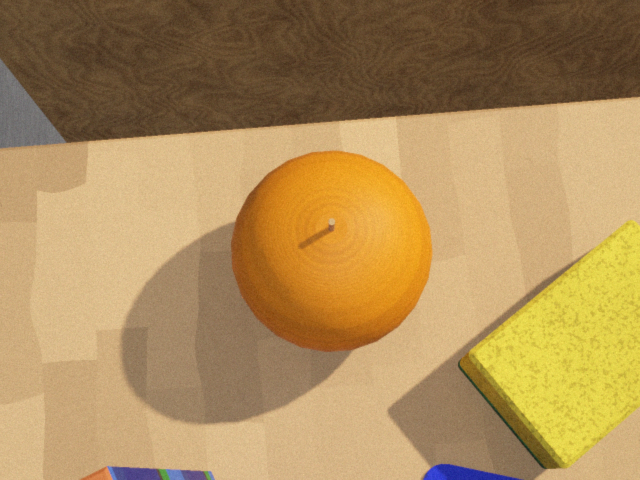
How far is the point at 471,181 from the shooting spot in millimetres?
455

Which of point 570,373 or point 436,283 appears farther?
point 436,283

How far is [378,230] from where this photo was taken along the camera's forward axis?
374 millimetres

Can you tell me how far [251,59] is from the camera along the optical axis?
755mm

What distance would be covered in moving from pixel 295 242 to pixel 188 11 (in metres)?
0.347

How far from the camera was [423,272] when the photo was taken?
390 millimetres

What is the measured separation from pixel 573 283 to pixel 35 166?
248mm

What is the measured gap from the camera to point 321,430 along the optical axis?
0.429m

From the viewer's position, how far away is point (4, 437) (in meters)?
0.430

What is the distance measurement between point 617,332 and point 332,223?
0.129 metres

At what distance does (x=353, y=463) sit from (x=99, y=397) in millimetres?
115

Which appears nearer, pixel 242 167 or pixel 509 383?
pixel 509 383

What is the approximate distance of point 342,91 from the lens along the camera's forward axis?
83.3cm

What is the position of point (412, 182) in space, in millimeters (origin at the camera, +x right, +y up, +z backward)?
(43, 27, -455)

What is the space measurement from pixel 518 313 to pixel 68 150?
21.9 cm

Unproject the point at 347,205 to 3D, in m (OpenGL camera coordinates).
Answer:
(0.010, 0.013, -0.375)

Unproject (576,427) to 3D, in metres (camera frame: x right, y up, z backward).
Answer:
(0.102, -0.074, -0.391)

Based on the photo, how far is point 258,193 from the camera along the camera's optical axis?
39.0 centimetres

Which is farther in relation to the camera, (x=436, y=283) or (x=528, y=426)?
(x=436, y=283)

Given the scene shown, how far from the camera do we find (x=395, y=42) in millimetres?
747

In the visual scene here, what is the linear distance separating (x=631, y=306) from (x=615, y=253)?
0.023m
